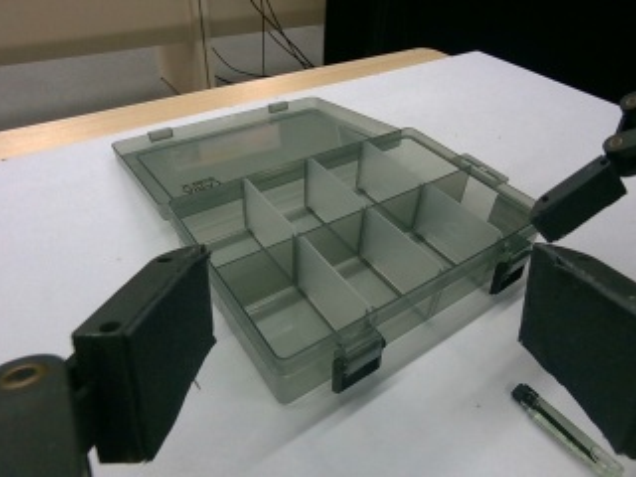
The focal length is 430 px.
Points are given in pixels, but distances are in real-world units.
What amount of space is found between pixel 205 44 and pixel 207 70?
3.93 inches

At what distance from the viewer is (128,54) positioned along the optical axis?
7.776 feet

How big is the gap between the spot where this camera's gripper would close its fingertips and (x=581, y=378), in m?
0.053

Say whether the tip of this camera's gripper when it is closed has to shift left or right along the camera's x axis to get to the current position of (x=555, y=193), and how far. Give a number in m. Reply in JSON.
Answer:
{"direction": "right", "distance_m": 0.095}

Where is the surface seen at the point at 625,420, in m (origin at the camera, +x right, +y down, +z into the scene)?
(0.051, 0.030, 0.069)

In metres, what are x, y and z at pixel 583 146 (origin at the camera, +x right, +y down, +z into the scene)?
(0.264, -0.092, 0.417)

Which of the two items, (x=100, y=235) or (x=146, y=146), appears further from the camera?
(x=146, y=146)

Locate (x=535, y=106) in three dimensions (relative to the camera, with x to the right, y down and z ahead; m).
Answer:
(0.251, -0.153, 0.486)

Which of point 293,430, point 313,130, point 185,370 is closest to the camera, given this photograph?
point 185,370

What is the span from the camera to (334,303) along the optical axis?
22.5cm

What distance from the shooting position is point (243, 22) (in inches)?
65.46

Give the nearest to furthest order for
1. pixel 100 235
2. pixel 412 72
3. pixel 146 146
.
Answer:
1. pixel 100 235
2. pixel 146 146
3. pixel 412 72

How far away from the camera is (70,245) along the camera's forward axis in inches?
11.01

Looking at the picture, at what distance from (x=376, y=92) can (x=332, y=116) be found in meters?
0.084

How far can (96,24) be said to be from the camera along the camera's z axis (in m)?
1.437

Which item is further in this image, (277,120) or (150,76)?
(150,76)

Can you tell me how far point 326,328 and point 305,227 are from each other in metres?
0.088

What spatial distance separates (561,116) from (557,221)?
34.1 cm

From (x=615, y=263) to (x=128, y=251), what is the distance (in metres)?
0.328

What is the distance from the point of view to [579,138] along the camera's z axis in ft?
1.416

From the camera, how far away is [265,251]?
0.741ft

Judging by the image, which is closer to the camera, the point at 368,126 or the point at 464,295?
the point at 464,295

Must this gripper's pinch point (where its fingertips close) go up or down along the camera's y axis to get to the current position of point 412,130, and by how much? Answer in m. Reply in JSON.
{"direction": "up", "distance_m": 0.091}

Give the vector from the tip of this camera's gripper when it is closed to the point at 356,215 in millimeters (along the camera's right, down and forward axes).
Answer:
(9, -21, 139)

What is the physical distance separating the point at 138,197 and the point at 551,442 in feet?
0.982

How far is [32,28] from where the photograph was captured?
134.8 cm

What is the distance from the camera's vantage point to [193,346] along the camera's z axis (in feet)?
0.297
